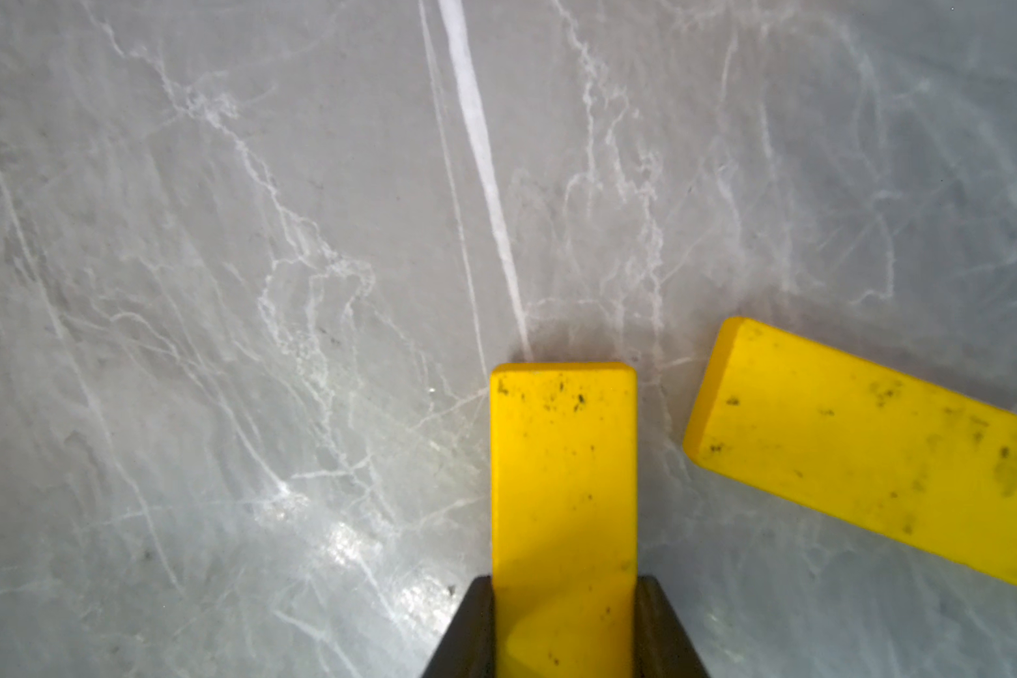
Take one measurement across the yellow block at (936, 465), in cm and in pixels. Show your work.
Actual size ≈ 2.9 cm
Endpoints: (908, 543), (962, 396)
Size in pixels = √((962 − 908)² + (543 − 396)²) = 157 px
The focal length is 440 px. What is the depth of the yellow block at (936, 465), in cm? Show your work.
Distance = focal length × actual size ÷ size in pixels = 440 × 2.9 ÷ 157 = 8.1 cm
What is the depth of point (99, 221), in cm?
10.8
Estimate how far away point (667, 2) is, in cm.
9.9
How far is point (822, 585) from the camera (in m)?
0.101
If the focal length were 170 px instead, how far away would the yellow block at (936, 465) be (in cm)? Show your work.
Distance = focal length × actual size ÷ size in pixels = 170 × 2.9 ÷ 157 = 3.1 cm
